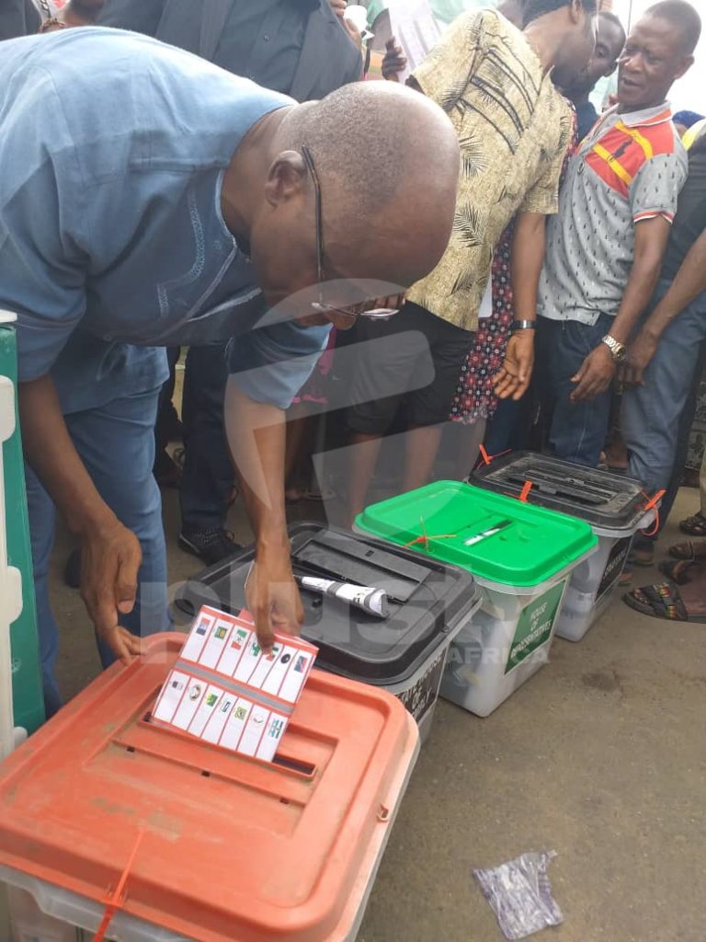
Input: Which is the far one, the spot at <0, 593> or the spot at <462, 56>?
Output: The spot at <462, 56>.
Input: What's the range from the camera to the dark trousers at <205, 440>? No need to be exact.
Output: Roughly 8 ft.
Input: Tell me the distance between the camera and the shoe at <209, 545>. No need to be exact.
Output: Roughly 9 ft.
Input: What's the camera depth reading for the spot at <272, 475>? No need to be exact.
Output: Roughly 5 ft.
Input: Where along the depth axis is the spot at <586, 716>, counting from the camera? No need to be exact.
Output: Roughly 7 ft.
Input: Work out how far the spot at <0, 593> is from the dark trousers at <205, 440>. No need to be exact.
Output: Roughly 5 ft.
Input: How long would a straight line from the spot at <586, 716> to the shoe at <209, 545> be? No need to be exact.
Output: Roughly 4 ft.
